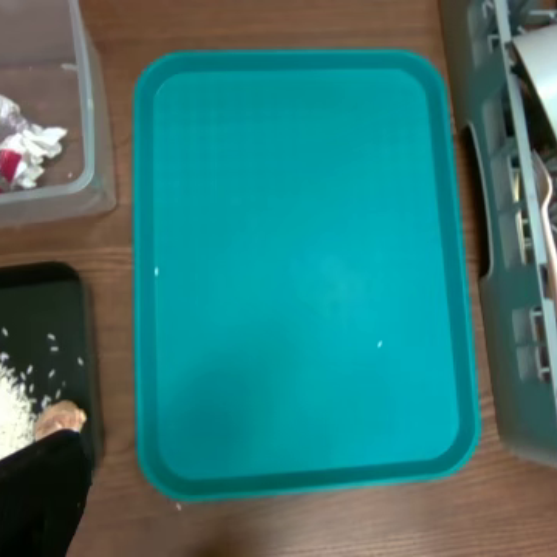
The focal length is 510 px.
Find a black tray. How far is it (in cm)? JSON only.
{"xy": [25, 300], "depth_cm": 44.6}
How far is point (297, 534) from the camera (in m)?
0.442
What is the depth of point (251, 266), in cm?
47.1
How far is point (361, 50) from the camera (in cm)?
50.0
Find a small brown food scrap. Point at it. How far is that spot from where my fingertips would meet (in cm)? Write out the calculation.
Where the fingertips would meet: at (323, 457), depth ≈ 9.5 cm
Small brown food scrap: at (64, 416), depth ≈ 41.9 cm
Forward = object depth − fingertip depth = 41.9 − 9.5 = 32.4 cm
Right of the fingertips ≈ -22.0 cm
Down from the fingertips ≈ 8.1 cm
Straight-line distance = √(forward² + right² + down²) = √(32.4² + (-22.0)² + 8.1²) = 40.0 cm
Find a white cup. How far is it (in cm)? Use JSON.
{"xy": [554, 51], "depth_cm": 39.0}
